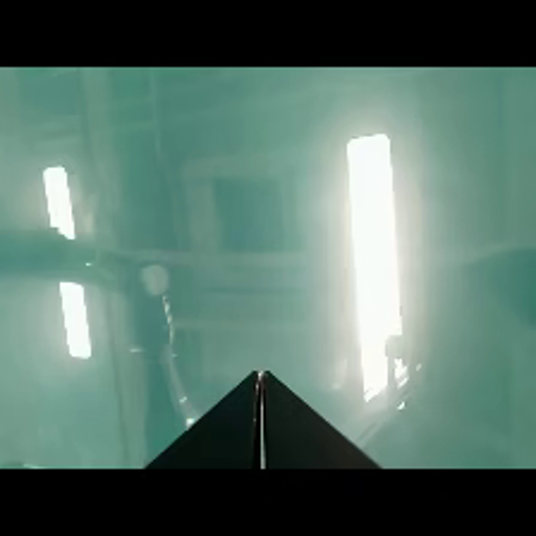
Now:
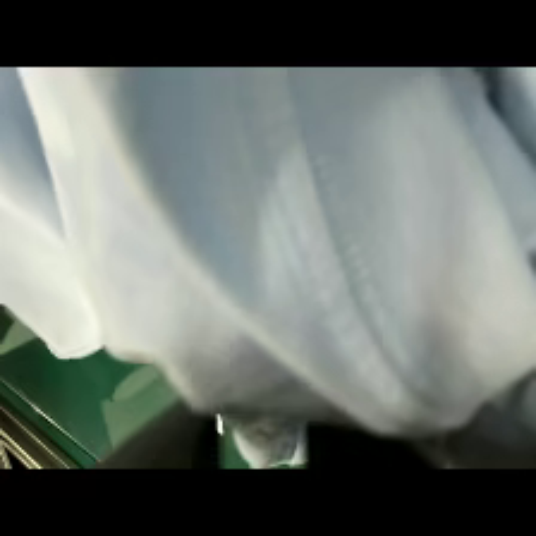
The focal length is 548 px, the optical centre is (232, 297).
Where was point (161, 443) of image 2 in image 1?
on the gripper
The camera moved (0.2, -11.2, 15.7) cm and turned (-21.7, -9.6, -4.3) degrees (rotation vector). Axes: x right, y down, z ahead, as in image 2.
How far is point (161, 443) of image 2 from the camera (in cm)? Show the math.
In image 1: it moves with the camera, so can't triangulate
Estimated depth ≈ 11.8 cm
